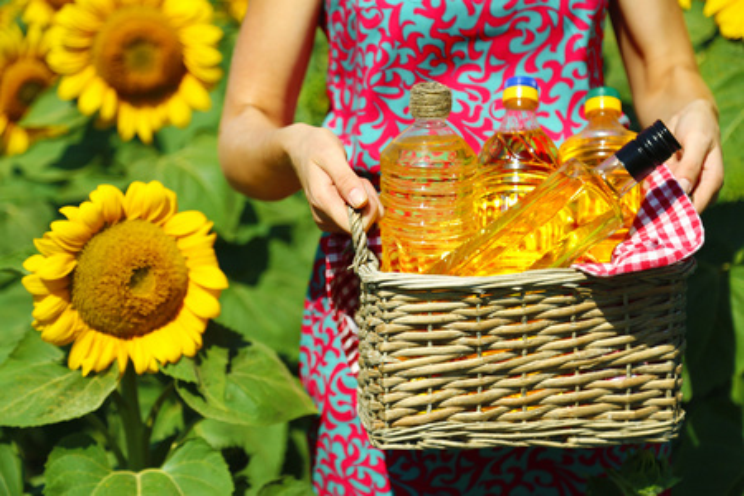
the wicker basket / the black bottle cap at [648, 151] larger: The wicker basket
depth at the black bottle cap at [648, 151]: 1.3 meters
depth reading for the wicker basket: 1.3 meters
